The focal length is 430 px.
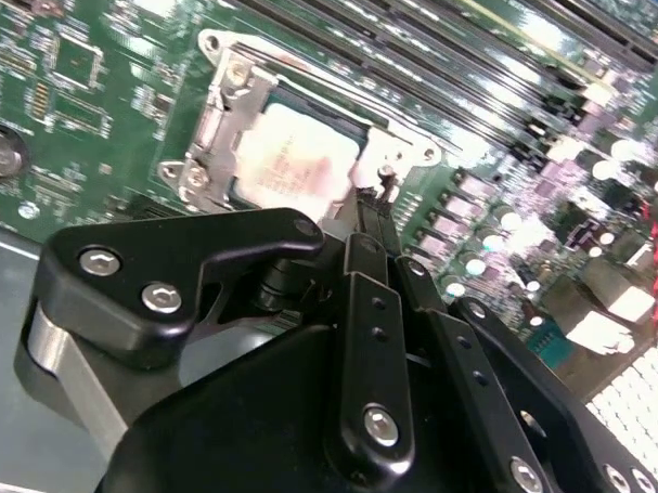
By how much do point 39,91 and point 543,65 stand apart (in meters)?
0.19

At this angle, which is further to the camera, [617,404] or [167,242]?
[617,404]

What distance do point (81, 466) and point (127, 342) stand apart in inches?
3.98

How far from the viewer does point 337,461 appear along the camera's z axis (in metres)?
0.06

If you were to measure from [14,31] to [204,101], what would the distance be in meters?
0.07

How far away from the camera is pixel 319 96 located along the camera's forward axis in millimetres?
163

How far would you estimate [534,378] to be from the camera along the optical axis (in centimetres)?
10.0

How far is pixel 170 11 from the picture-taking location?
0.15 metres

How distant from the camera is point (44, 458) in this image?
136mm

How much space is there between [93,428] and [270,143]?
0.397 feet

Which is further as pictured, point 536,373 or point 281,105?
point 281,105

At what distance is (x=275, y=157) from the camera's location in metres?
0.17

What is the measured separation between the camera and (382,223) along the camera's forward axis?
0.15m

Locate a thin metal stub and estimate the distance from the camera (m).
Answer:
(386, 183), 0.181 m

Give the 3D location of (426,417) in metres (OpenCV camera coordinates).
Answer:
(0.018, 0.032, 0.080)

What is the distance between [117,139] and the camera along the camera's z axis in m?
0.18

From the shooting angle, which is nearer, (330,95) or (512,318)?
(330,95)

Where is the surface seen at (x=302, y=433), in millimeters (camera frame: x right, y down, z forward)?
(-4, 29, 67)
